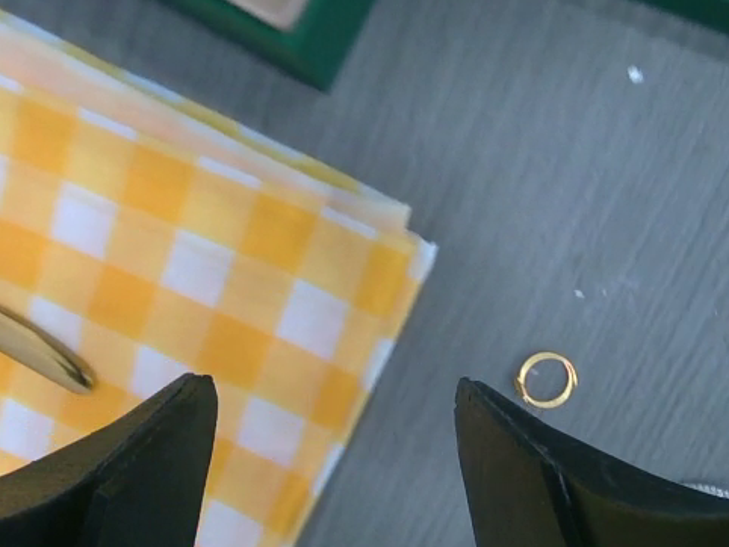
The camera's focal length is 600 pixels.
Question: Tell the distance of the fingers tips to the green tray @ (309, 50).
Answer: My estimate: 0.11 m.

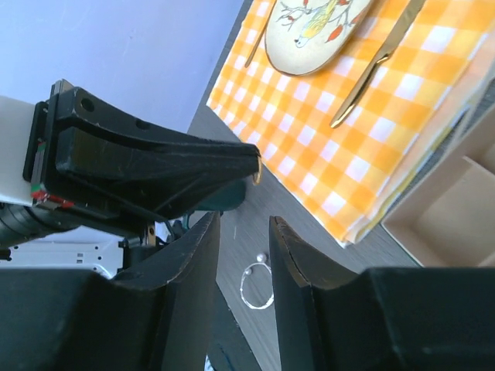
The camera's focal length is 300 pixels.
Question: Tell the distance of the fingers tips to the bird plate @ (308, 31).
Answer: My estimate: 0.40 m.

